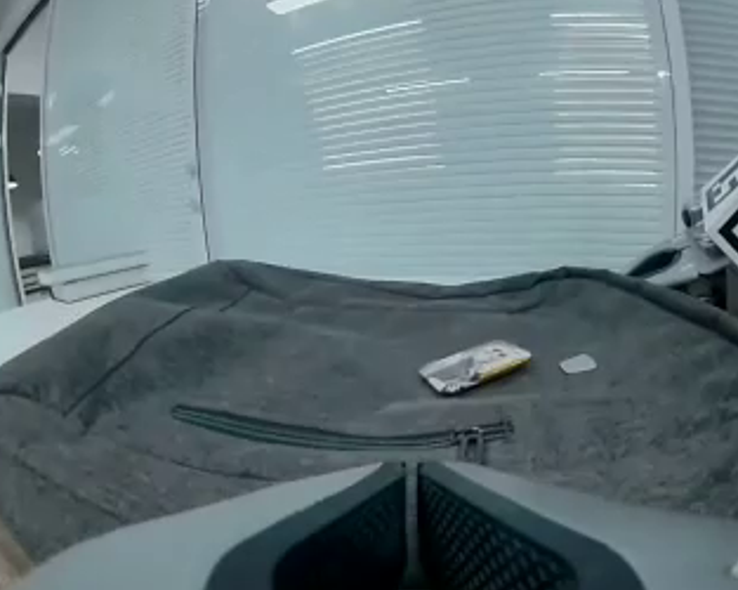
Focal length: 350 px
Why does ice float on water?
Ice floats because it is less dense than liquid water.
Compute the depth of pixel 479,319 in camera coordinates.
302 mm
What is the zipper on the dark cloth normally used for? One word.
Fastening
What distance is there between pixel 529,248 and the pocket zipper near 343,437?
592 mm
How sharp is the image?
Somewhat soft and blurry
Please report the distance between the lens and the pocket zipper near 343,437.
169 mm
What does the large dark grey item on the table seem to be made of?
It seems to be made of fabric.
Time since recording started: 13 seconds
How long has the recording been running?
The recording has been running for 13 seconds.
